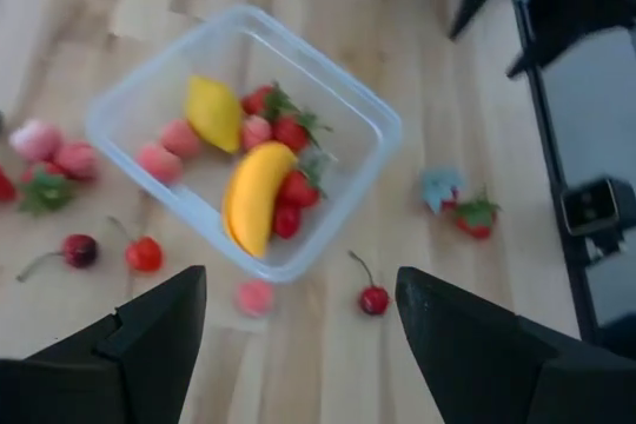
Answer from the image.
How far is it, along the gripper's heading, from the fingertips to the banana near (263, 169)? Use mm. A rough figure will do. Reply in plain English.
Only counting the approach direction, the banana near (263, 169) is forward of the fingertip plane by 182 mm.
Report fingertip-to-red cherry near (373, 296) range. Use mm. A rough figure will do. Reply in plain English.
The distance separating the red cherry near (373, 296) from the fingertips is 192 mm.
left or right of the jaws: the banana near (263, 169)
Reply in plain English.
In this image, the banana near (263, 169) sits on the gripper's left.
